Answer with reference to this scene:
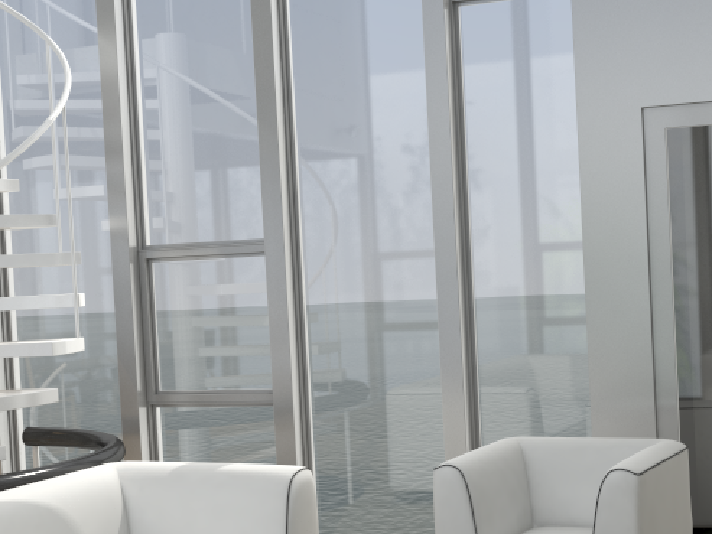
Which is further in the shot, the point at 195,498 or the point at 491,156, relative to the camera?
the point at 491,156

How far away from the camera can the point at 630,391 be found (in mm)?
5672

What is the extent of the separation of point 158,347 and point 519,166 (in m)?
2.21

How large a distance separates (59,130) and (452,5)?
2348mm

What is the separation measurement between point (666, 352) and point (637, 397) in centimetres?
24

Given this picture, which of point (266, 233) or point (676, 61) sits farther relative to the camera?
point (266, 233)

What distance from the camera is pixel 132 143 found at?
6884 millimetres

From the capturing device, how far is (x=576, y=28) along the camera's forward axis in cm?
575

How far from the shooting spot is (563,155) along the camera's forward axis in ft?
19.4

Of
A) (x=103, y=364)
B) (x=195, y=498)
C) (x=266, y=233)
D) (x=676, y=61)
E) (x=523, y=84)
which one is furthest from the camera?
(x=103, y=364)

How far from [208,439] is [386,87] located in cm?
206

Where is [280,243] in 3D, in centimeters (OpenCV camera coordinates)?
(-37, -12, 642)

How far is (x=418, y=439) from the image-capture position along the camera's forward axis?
20.5 ft

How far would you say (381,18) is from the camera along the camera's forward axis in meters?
6.29

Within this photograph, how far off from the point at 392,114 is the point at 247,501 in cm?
224

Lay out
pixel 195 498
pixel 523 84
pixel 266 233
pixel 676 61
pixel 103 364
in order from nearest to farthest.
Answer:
pixel 195 498, pixel 676 61, pixel 523 84, pixel 266 233, pixel 103 364

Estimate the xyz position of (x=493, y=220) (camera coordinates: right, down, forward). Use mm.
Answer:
(652, -223, 6059)

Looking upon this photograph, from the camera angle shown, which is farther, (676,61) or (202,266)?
(202,266)

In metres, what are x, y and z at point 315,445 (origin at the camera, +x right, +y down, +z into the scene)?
(-0.20, 0.90, 6.49)

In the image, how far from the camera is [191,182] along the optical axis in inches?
267

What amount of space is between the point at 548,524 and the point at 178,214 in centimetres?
275

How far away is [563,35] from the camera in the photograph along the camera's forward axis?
19.3 feet

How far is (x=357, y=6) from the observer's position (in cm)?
634
